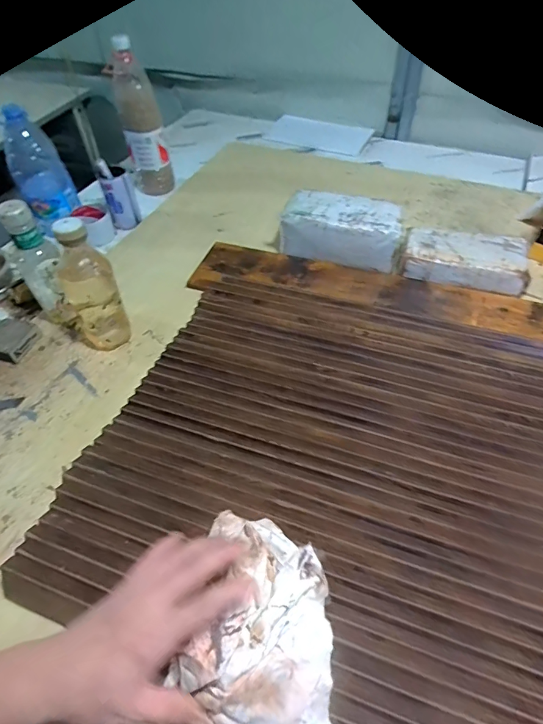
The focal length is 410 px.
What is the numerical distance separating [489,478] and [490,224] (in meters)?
0.643

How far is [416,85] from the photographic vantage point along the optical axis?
3.486 feet

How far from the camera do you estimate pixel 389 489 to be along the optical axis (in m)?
0.479

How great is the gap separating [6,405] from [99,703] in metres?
0.469

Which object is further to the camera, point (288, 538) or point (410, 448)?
point (410, 448)

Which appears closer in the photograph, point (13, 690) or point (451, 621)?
point (13, 690)

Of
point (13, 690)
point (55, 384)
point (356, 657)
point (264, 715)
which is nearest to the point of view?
point (13, 690)

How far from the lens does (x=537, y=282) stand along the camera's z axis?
0.758 meters

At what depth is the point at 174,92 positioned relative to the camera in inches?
49.38

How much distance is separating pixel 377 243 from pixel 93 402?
21.04 inches

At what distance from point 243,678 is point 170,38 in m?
1.465

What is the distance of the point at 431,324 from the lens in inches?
25.90

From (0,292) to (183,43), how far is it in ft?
3.182

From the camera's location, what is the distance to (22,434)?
1.920 feet

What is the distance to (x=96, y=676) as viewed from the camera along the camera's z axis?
0.933ft

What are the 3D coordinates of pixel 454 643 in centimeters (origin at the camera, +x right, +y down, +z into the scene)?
(16.8, 25.9, 38.1)

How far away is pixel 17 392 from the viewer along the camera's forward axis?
24.71 inches

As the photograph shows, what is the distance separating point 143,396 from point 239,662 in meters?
0.341

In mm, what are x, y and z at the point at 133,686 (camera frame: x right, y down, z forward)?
(-97, 227, 289)

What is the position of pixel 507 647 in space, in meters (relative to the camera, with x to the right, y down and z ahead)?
(0.215, 0.260, 0.377)

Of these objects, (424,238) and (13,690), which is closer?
(13,690)

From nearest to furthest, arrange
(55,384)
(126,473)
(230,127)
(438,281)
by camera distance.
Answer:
(126,473) < (55,384) < (438,281) < (230,127)

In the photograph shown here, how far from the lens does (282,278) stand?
0.761m
